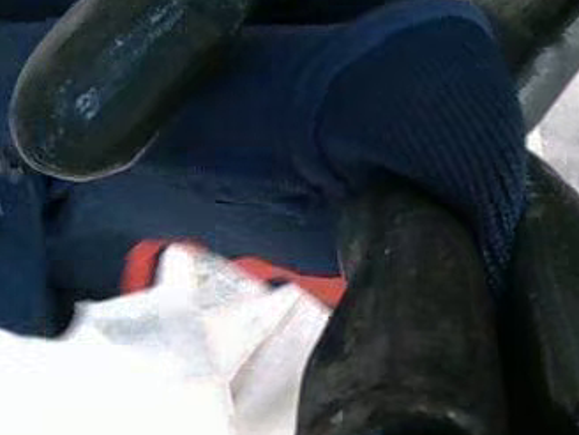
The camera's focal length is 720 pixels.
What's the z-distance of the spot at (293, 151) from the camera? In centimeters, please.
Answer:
The camera is 8.7 centimeters from the spot at (293, 151).
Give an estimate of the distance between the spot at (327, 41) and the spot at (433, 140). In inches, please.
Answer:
It comes to 0.8 inches.
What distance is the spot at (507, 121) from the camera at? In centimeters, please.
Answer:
About 6.9 centimeters.
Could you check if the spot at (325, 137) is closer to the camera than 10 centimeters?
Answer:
yes
